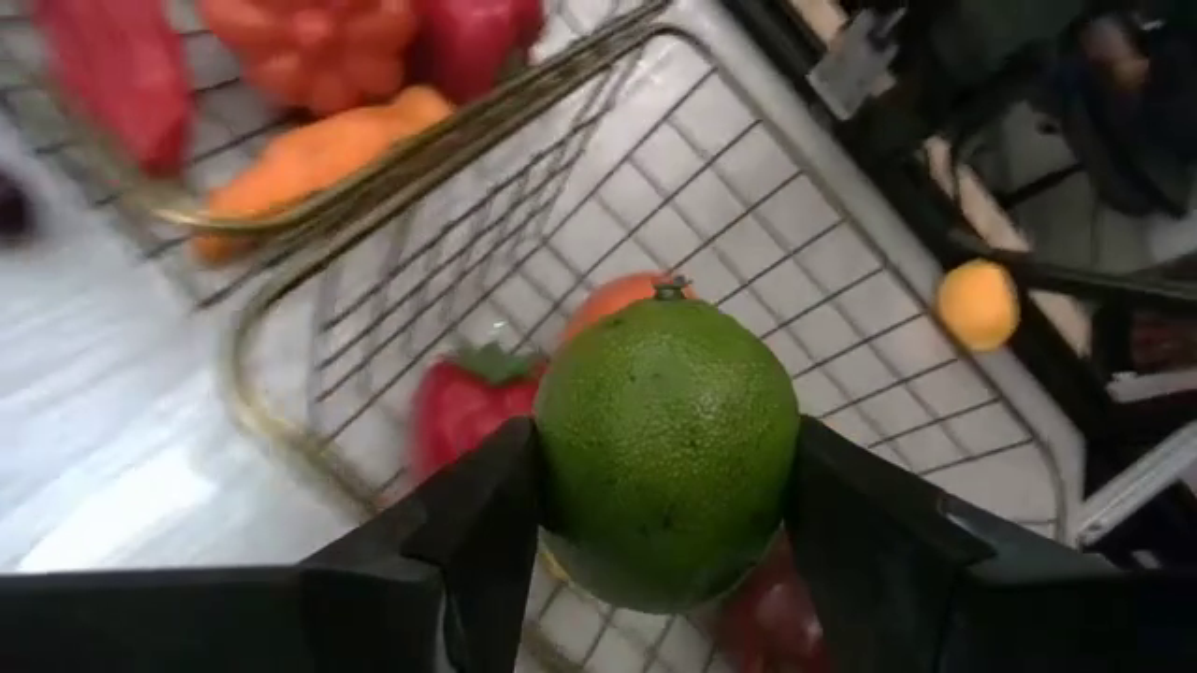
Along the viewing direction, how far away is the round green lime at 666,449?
8.5 cm.
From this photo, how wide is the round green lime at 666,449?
Just about 3.8 cm.
